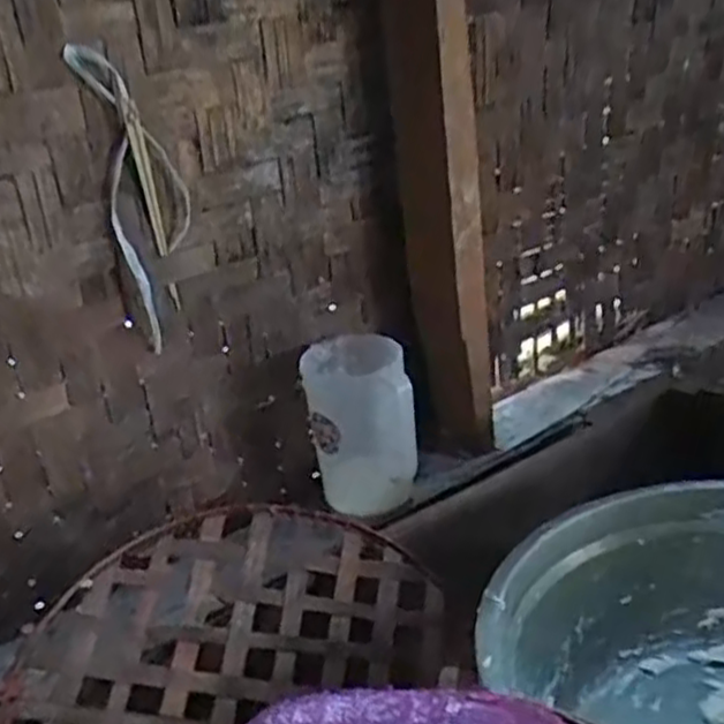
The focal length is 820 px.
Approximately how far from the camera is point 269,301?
2.832 feet

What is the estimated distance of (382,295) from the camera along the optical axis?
0.927 metres

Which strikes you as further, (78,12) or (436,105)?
(436,105)

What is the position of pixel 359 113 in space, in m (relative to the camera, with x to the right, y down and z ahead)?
(-0.003, -0.257, 0.846)

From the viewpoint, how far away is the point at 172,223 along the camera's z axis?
0.757 meters

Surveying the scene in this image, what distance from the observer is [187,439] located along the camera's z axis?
84.1 centimetres

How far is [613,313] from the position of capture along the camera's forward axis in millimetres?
1233

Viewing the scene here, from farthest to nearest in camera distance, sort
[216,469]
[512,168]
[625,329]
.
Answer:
[625,329] → [512,168] → [216,469]

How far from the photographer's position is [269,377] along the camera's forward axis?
89.9cm

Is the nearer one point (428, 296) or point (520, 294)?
point (428, 296)

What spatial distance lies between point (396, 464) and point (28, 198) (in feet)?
1.428

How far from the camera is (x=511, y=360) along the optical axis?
1145mm

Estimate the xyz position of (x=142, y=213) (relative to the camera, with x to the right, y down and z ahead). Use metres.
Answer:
(-0.197, -0.133, 0.738)

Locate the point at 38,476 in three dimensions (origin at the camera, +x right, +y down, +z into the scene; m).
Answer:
(-0.304, 0.108, 0.779)

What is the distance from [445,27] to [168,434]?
478 mm

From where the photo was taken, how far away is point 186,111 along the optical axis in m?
0.738

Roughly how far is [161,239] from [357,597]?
1.207ft

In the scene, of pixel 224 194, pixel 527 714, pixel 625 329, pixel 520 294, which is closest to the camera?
pixel 527 714

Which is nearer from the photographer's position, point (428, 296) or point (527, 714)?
point (527, 714)

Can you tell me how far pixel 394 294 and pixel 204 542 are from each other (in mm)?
365

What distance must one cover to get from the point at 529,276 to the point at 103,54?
0.637 meters

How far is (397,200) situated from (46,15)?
390 mm

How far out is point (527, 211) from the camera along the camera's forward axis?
1.079 meters
